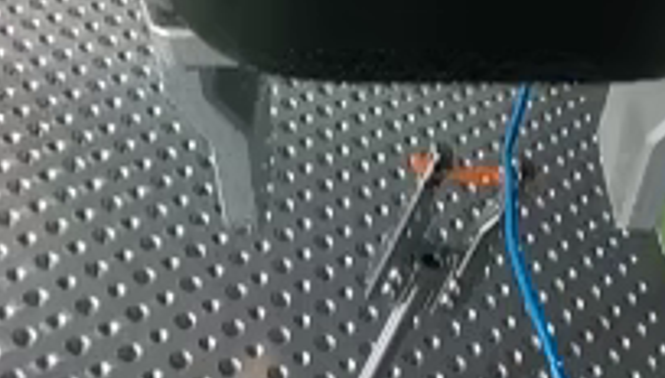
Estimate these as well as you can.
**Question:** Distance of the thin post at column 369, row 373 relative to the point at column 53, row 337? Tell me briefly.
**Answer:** My estimate is 134 millimetres.

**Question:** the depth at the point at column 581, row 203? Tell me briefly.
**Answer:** Estimated at 549 millimetres.

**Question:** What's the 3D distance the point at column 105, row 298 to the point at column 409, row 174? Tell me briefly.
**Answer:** Just about 183 millimetres.

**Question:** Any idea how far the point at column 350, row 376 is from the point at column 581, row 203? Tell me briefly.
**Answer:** The distance is about 198 millimetres.

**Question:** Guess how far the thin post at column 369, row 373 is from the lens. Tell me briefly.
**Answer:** That's 339 millimetres.

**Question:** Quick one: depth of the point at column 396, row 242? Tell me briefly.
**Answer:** I'd say 293 millimetres.

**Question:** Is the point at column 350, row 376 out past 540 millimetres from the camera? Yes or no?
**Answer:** no

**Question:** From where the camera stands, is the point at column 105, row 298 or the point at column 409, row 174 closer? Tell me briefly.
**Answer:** The point at column 105, row 298.

